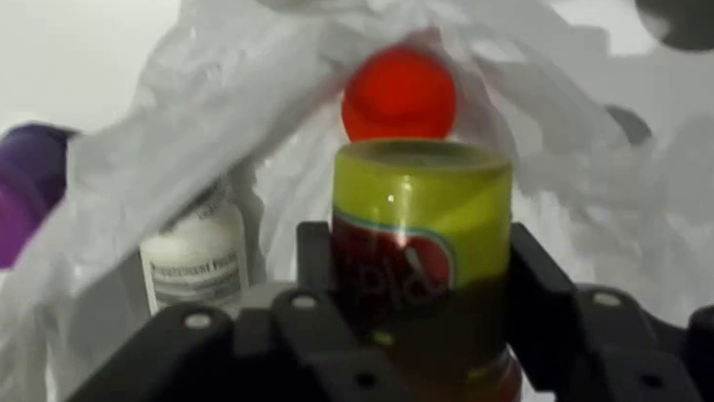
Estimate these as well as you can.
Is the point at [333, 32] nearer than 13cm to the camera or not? no
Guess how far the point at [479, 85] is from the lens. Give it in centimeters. 25.3cm
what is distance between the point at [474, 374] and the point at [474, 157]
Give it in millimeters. 44mm
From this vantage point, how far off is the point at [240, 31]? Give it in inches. 9.2in
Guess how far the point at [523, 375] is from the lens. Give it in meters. 0.153m
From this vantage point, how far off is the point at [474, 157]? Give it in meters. 0.151m
